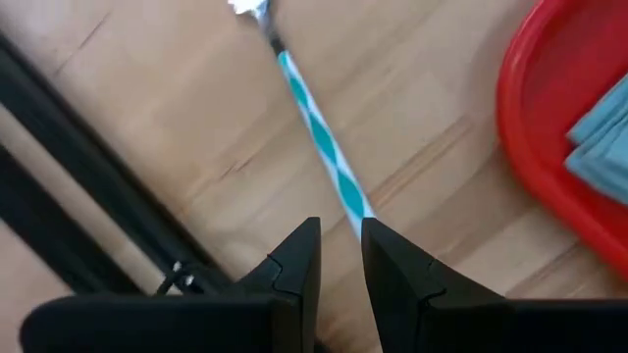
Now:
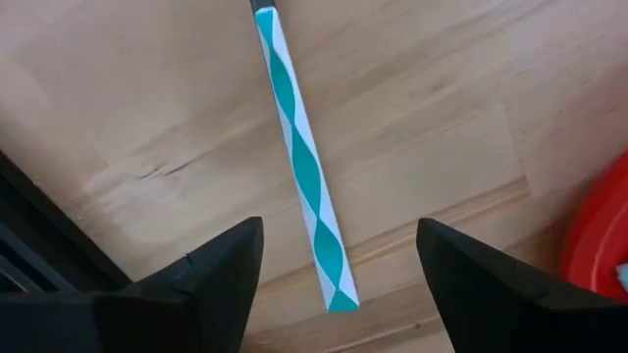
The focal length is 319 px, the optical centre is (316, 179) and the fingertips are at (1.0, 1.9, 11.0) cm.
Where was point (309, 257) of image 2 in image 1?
[341, 208]
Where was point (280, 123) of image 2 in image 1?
[301, 116]
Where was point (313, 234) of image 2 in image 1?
[338, 185]
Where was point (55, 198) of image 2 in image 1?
[169, 206]
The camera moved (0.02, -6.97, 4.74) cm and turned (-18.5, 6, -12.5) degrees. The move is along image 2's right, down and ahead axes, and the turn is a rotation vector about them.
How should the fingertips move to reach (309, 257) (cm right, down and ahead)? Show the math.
In image 1: (341, 208)
Lens distortion: small
Corrected for the turn = (341, 208) rotated by (18.5, -6, 12.5) degrees = (312, 106)
Disparity in y = 106 − 257 = -151 px
Pixels from centre = 106 − 179 = -73 px
Depth = (focal length × move down − pixels from centre × move ahead) / disparity = (319 × (-6.97) − (-73) × 4.74) / (-151) = (-2223.43 − (-346.02)) / (-151) = -1877.41 / (-151) = 12.4 cm
Right of the camera = (x − centre x) × depth / focal length = (309 − 316) × 12.4 / 319 = -0.3 cm
Down from the camera = (y − centre y) × depth / focal length = (257 − 179) × 12.4 / 319 = 3.0 cm
From the fingertips = (right, down, depth) − fingertips = (-0.3, 3.0, 12.4) − (1.0, 1.9, 11.0) = (-1.3, 1.1, 1.4) cm
Between the fingers? maybe
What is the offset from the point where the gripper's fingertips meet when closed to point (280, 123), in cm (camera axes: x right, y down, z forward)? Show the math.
In image 1: (301, 116)
Lens distortion: small
Corrected for the turn = (301, 116) rotated by (18.5, -6, 12.5) degrees = (291, -9)
Disparity in y = -9 − 123 = -132 px
Pixels from centre = -9 − 179 = -188 px
Depth = (focal length × move down − pixels from centre × move ahead) / disparity = (319 × (-6.97) − (-188) × 4.74) / (-132) = (-2223.43 − (-891.12)) / (-132) = -1332.31 / (-132) = 10.1 cm
Right of the camera = (x − centre x) × depth / focal length = (280 − 316) × 10.1 / 319 = -1.1 cm
Down from the camera = (y − centre y) × depth / focal length = (123 − 179) × 10.1 / 319 = -1.8 cm
From the fingertips = (right, down, depth) − fingertips = (-1.1, -1.8, 10.1) − (1.0, 1.9, 11.0) = (-2.1, -3.7, -0.9) cm
Between the fingers? no
